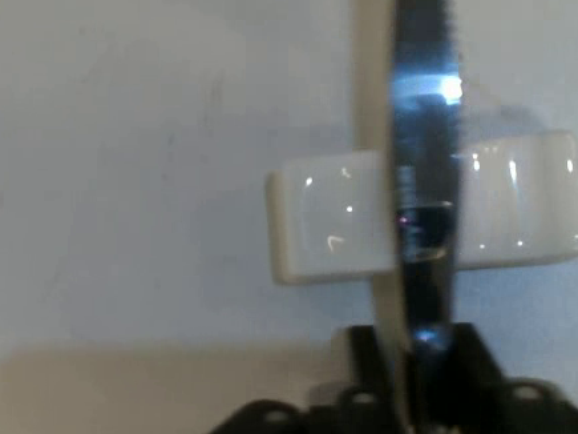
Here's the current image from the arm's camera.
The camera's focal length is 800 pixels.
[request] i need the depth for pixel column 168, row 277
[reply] approximately 21 cm
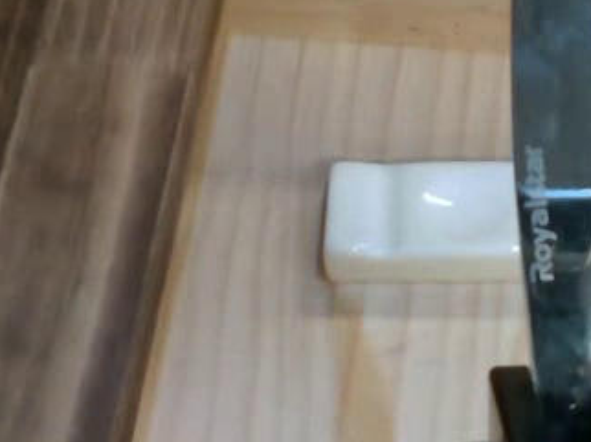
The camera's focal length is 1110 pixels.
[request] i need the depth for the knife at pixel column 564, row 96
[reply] approximately 16 cm
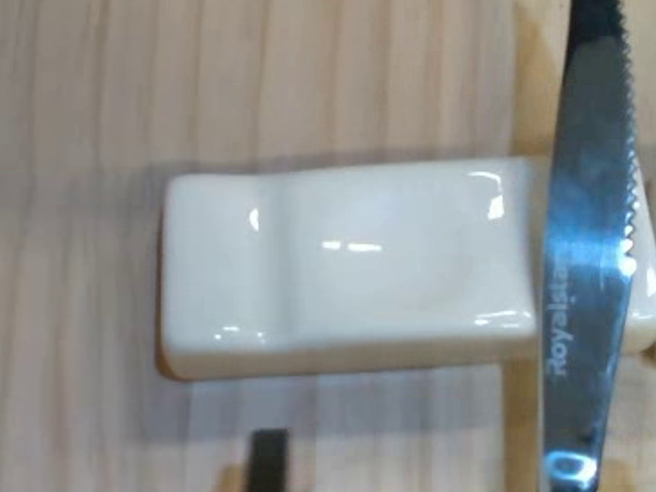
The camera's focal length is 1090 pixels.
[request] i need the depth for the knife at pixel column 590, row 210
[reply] approximately 23 cm
